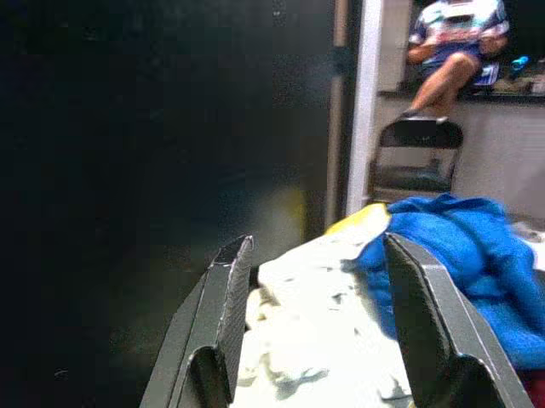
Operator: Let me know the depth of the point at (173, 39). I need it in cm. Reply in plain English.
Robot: The z-distance from the camera to the point at (173, 39) is 23.6 cm.
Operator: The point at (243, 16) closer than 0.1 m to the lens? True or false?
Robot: False
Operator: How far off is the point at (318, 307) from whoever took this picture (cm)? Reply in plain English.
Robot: The estimated depth of the point at (318, 307) from the camera is 33.6 cm.
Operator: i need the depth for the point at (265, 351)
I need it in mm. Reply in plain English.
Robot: The point at (265, 351) has a depth from the camera of 300 mm.
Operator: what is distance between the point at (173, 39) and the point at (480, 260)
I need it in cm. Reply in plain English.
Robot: Taking depth into account, the point at (173, 39) and the point at (480, 260) are 35.8 cm apart.
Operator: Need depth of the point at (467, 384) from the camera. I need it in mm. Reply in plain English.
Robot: Relative to the camera, the point at (467, 384) sits at a depth of 67 mm.
